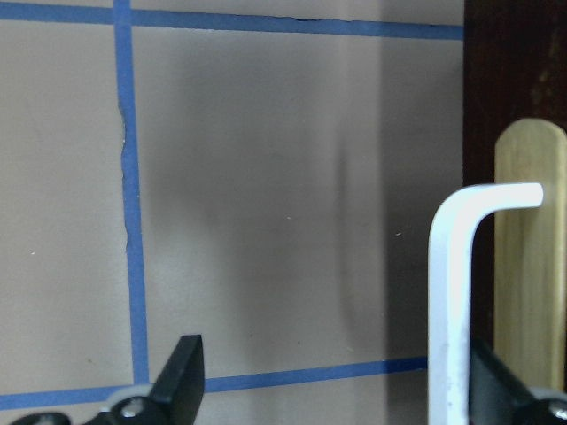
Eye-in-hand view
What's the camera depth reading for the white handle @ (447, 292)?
Approx. 13.2 centimeters.
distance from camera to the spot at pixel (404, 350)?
Approx. 31.3 centimeters.
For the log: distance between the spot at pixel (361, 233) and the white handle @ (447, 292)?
Approx. 16.6 centimeters.
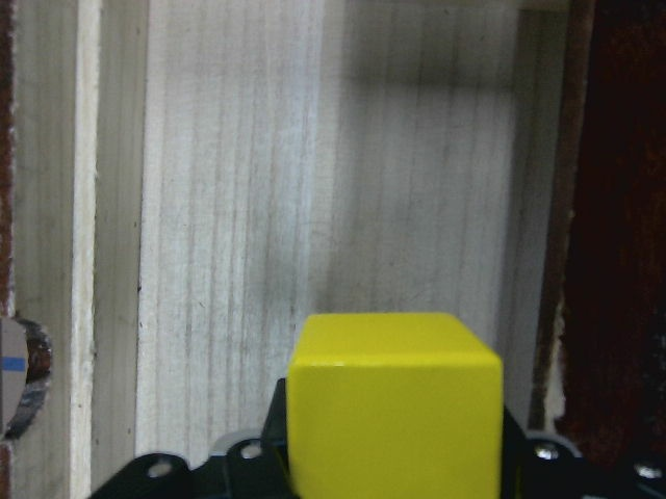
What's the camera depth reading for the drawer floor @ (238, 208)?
Approx. 21.3 centimeters.
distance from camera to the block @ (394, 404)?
Approx. 11.6 centimeters.
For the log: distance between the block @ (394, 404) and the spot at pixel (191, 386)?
Approx. 13.5 centimeters.
